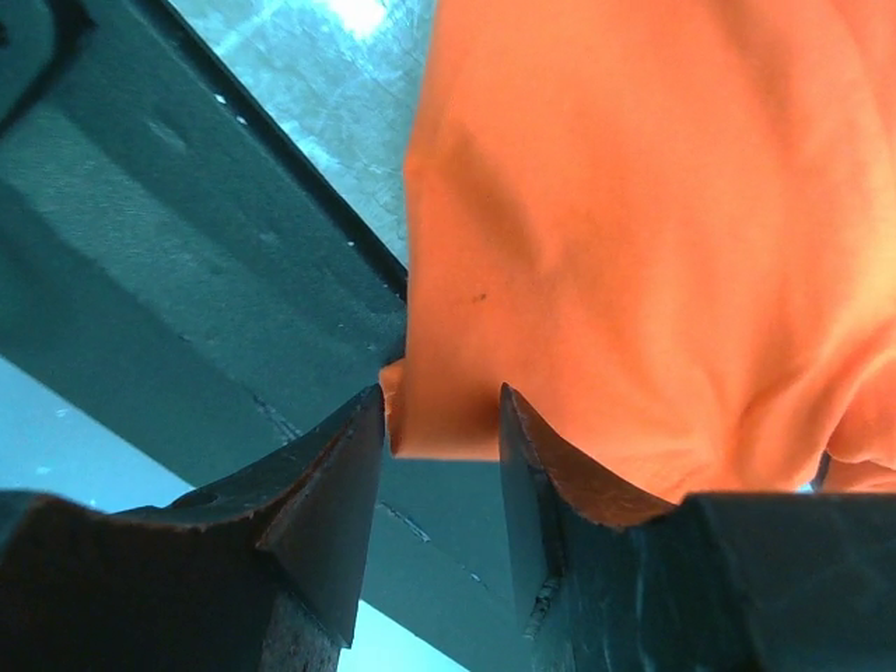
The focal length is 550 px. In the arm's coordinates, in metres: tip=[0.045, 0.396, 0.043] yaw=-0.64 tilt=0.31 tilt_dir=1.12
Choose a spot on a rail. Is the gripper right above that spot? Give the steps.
Rail: at (210, 280)
Where the gripper would land: (443, 377)
Gap right in the image ~ -0.067 m
Gap up in the image ~ 0.025 m
Image right, in the arm's axes = (cos(yaw), sin(yaw)) = (cos(-0.64), sin(-0.64)) = (0.802, -0.597)
Image up, in the arm's axes = (-sin(yaw), cos(yaw)) = (0.597, 0.802)
Move = gap right * image right + gap up * image up = -0.067 * (0.802, -0.597) + 0.025 * (0.597, 0.802) = (-0.039, 0.060) m
Goal = tip + move = (0.045, 0.396) + (-0.039, 0.060) = (0.006, 0.456) m
Distance to move = sqrt((-0.039)**2 + 0.060**2) = 0.072 m
Lined up (within 0.02 m)? 0.072 >= 0.02, so no
